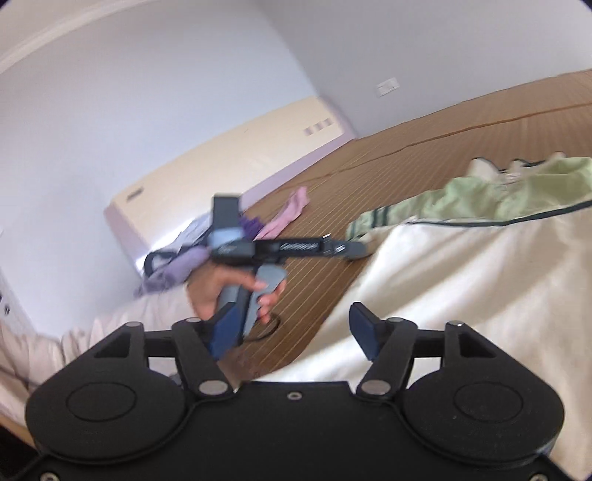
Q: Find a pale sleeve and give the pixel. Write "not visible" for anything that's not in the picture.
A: (148, 310)
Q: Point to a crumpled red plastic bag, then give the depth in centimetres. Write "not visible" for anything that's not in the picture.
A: not visible
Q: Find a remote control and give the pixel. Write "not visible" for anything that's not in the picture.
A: not visible
